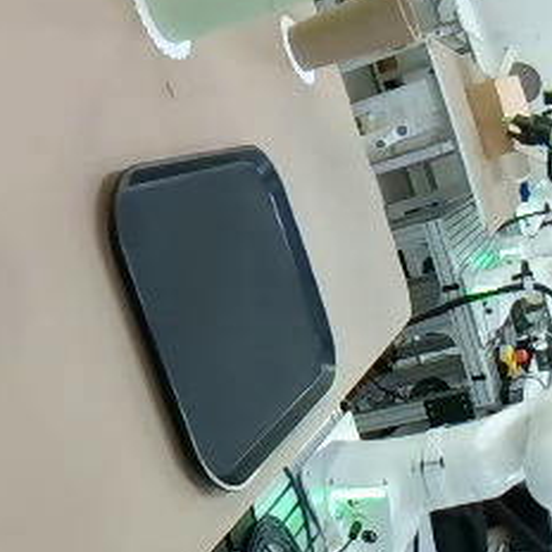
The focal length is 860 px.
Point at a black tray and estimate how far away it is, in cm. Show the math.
Pixel: (215, 267)
Opposite edges: (179, 160), (275, 449)
Span in the image = sqrt((275 - 179)**2 + (449 - 160)**2) = 305 px
True span ~ 26.4 cm
Distance = focal length * true span / span in the image = 860 * 26.4 / 305 = 74.4 cm
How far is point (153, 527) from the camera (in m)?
0.581
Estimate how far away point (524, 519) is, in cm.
287.1
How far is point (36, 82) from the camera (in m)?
0.561
